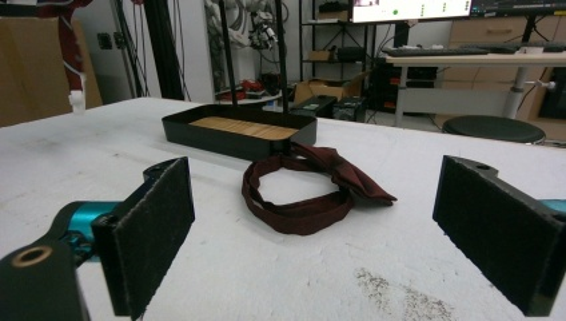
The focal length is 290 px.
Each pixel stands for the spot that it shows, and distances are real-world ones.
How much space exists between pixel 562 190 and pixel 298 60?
3.257 metres

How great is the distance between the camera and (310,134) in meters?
0.346

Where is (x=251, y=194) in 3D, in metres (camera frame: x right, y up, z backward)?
(-0.026, -0.029, -0.241)

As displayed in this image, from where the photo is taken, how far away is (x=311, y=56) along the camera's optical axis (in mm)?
3050

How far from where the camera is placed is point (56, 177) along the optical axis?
0.307m

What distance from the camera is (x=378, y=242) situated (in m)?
0.197

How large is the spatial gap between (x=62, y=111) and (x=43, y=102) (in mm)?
102

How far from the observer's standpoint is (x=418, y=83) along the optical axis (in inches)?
97.52

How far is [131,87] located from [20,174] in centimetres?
189.7

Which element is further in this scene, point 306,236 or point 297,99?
point 297,99

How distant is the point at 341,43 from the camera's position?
10.225 feet

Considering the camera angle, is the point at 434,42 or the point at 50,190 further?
the point at 434,42

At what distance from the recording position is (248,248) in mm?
197

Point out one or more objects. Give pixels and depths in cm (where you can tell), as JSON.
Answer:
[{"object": "plain bow tie", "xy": [314, 191]}, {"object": "tray", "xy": [234, 134], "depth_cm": 32.4}]

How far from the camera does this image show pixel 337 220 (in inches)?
8.64

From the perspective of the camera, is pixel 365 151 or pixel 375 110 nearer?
pixel 365 151

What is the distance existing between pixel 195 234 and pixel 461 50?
5.101ft

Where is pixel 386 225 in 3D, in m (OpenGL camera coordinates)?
(0.077, -0.048, -0.214)
